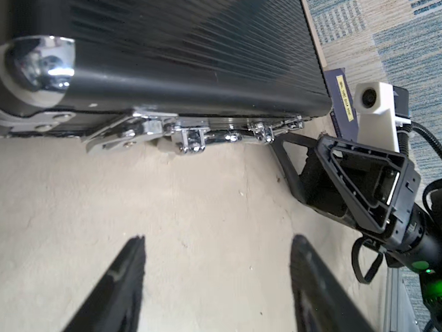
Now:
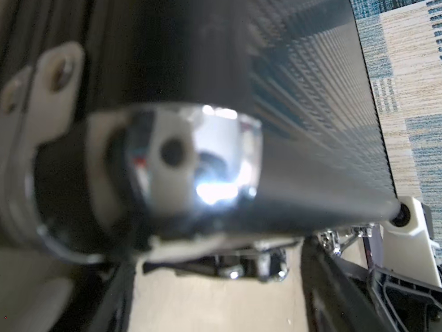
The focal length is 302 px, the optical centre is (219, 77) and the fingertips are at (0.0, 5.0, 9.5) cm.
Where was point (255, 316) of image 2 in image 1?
[206, 185]
